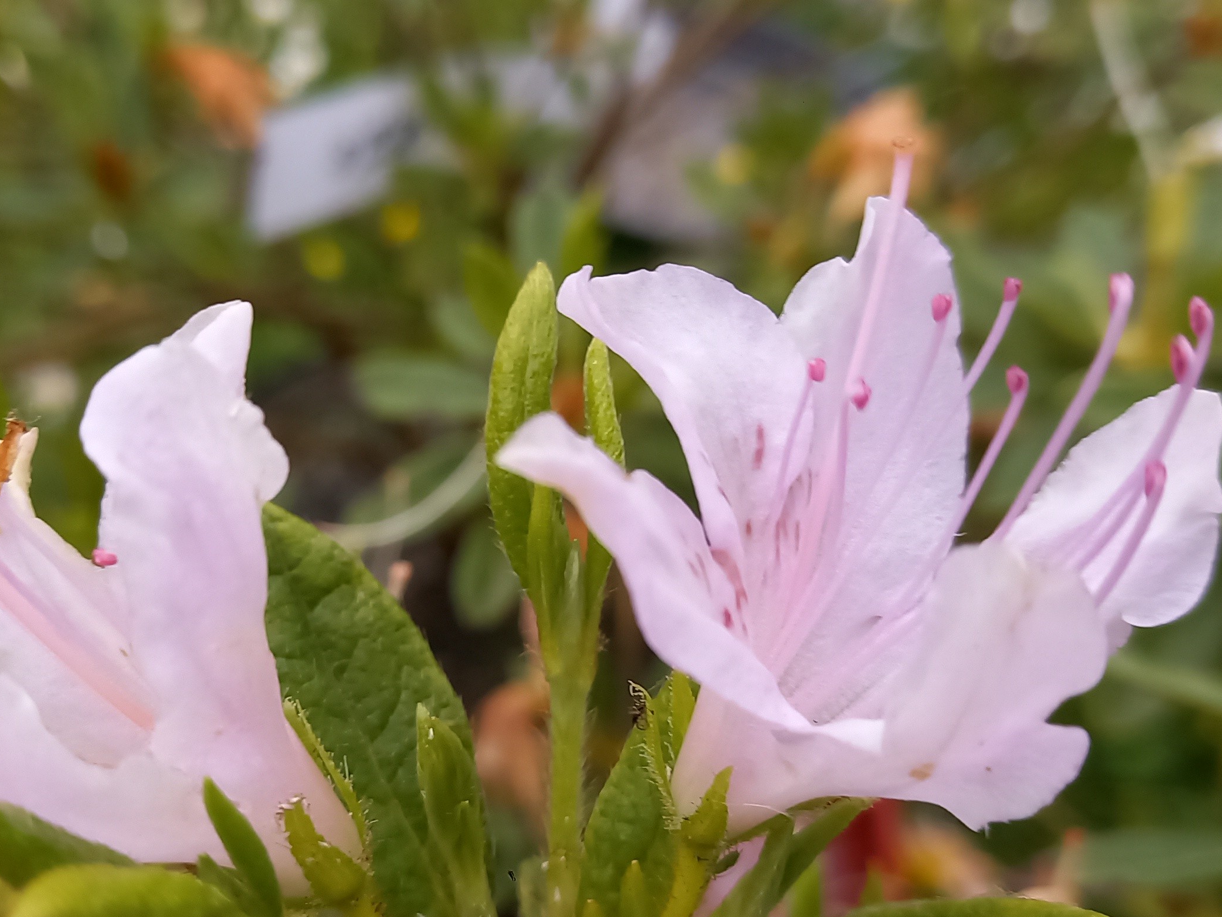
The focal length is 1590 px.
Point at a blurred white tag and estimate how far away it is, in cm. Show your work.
Location: (332, 154)
Endpoints: (249, 220), (414, 90)
Size in the image = √((414 − 249)² + (220 − 90)²) = 210 px
Physical size ≈ 4.1 cm
Distance = focal length × physical size ÷ size in the image = 1590 × 4.1 ÷ 210 = 31.0 cm
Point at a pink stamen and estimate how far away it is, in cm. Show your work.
Location: (1078, 401)
Endpoints: (998, 538), (1135, 281)
Size in the image = √((1135 − 998)² + (538 − 281)²) = 291 px
Physical size ≈ 2.0 cm
Distance = focal length × physical size ÷ size in the image = 1590 × 2.0 ÷ 291 = 10.9 cm
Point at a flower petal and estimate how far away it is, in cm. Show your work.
Location: (200, 557)
Endpoints: (162, 345), (252, 811)
Size in the image = √((252 − 162)² + (811 − 345)²) = 475 px
Physical size ≈ 2.9 cm
Distance = focal length × physical size ÷ size in the image = 1590 × 2.9 ÷ 475 = 9.7 cm
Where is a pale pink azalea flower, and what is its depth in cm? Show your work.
Location: (873, 531)
Endpoints: (541, 418), (1121, 637)
Size in the image = √((1121 − 541)² + (637 − 418)²) = 620 px
Physical size ≈ 4.3 cm
Distance = focal length × physical size ÷ size in the image = 1590 × 4.3 ÷ 620 = 11.0 cm
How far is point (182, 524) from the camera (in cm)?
9.6
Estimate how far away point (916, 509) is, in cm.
11.3
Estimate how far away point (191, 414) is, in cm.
9.6
